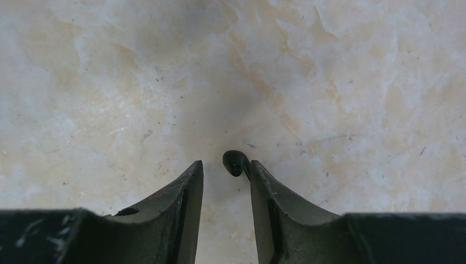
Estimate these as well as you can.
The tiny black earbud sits 16cm from the camera.
